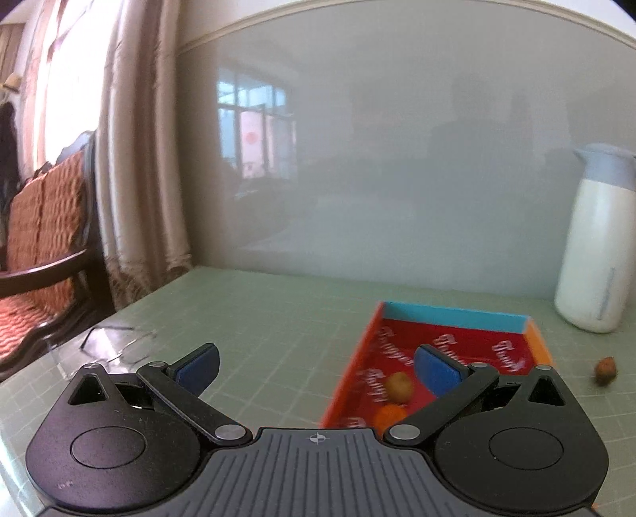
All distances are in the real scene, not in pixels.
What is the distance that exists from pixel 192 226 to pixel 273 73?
1.233ft

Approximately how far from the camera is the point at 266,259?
0.583 metres

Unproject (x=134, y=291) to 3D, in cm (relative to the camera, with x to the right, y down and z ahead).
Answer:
(-39.1, 3.5, 55.7)

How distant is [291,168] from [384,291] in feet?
0.877

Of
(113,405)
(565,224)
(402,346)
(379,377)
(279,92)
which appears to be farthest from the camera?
(279,92)

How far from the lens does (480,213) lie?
411 mm

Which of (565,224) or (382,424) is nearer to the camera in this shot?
(382,424)

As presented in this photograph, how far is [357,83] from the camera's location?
0.414 meters

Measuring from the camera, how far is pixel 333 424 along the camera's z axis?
0.171m

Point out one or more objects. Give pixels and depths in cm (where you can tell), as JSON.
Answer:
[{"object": "red tray", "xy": [360, 368], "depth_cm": 23.1}, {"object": "small brown fruit", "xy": [605, 371]}, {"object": "orange fruit", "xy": [390, 416], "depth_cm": 19.5}, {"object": "yellow-brown fruit", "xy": [400, 387], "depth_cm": 22.6}, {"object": "chair", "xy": [44, 239]}]

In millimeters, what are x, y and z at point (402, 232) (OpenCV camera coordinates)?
(140, -71, 471)

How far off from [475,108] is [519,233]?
0.687 ft

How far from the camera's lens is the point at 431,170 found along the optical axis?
42.1 centimetres

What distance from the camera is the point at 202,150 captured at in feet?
1.835

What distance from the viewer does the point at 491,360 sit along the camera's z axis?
0.894ft

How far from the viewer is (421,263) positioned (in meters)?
0.473

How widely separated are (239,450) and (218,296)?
0.431 metres
